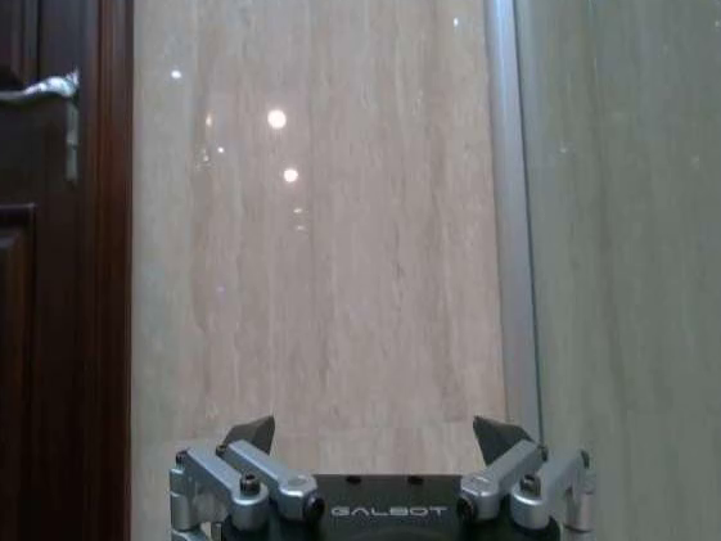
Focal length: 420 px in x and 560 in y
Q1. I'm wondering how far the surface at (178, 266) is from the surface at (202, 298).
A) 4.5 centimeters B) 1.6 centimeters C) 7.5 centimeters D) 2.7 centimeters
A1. A

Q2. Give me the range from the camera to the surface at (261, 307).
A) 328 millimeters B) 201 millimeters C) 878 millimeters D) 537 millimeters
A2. D

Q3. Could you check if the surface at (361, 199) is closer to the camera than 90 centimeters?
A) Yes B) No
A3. A

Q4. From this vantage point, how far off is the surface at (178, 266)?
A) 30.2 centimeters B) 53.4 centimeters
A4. B

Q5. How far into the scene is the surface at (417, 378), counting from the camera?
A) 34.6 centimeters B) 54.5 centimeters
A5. B

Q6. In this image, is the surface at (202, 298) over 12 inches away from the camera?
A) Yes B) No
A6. A

